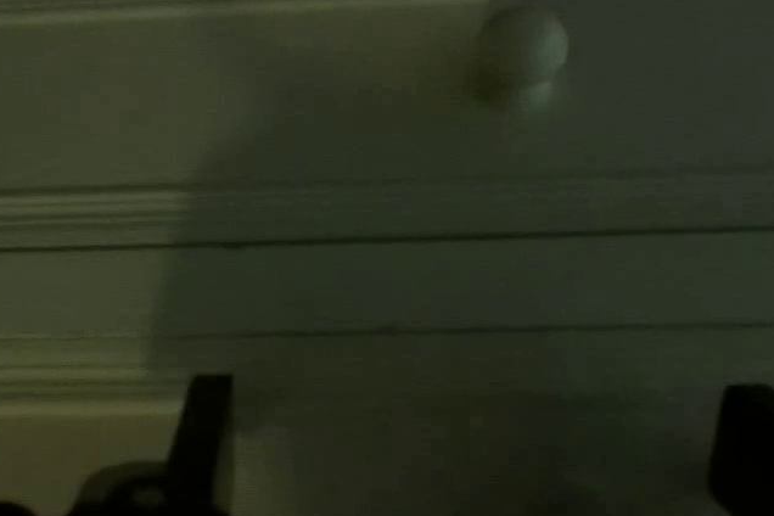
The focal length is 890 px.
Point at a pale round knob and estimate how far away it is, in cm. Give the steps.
Pixel: (523, 41)
Endpoints: (522, 6), (522, 108)
Apparent size = 108 - 6 = 102 px
Real size: about 2.2 cm
Depth = focal length * real size / apparent size = 890 * 2.2 / 102 = 19.2 cm
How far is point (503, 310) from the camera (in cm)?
17.6
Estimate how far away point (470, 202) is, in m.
0.187
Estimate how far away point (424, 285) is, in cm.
18.0
